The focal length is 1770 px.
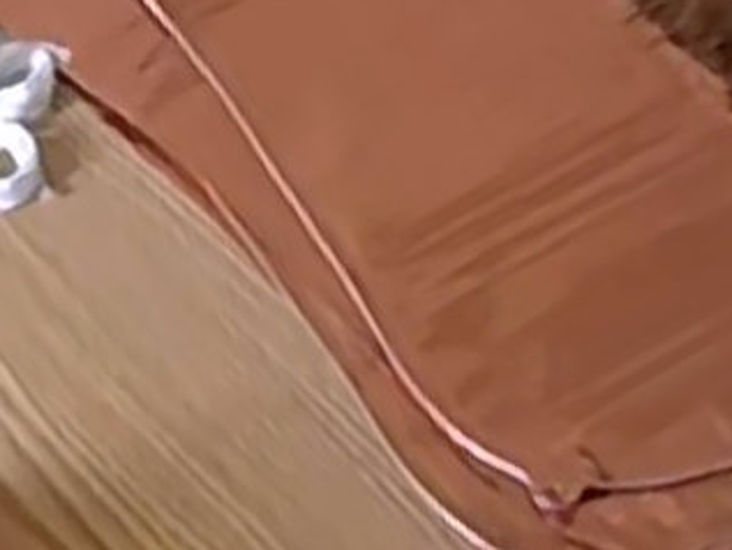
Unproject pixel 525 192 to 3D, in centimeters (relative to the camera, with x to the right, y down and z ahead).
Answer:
(4.8, -2.5, 53.4)

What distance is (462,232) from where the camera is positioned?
0.522 meters

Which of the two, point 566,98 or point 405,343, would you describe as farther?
point 566,98

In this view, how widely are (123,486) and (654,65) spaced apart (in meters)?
0.222

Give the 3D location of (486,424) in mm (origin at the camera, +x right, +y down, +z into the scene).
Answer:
(33, 41, 484)

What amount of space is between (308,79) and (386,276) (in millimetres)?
78

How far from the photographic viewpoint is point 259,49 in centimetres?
56.0

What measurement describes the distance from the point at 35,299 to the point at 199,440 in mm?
69

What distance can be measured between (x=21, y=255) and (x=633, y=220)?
182mm

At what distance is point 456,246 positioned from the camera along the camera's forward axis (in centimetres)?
51.9

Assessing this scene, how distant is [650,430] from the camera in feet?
1.600

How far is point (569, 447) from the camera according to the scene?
480mm

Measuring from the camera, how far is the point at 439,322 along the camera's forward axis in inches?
19.76

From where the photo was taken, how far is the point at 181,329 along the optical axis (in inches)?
20.03

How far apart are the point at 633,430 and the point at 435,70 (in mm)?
140

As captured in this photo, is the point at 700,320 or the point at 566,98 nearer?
the point at 700,320

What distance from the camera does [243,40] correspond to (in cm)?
56.3

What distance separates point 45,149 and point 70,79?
2.7 centimetres

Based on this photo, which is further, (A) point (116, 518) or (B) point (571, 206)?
(B) point (571, 206)

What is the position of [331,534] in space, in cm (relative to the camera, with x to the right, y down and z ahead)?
(-0.9, 6.8, 47.0)

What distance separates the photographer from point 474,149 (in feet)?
1.778
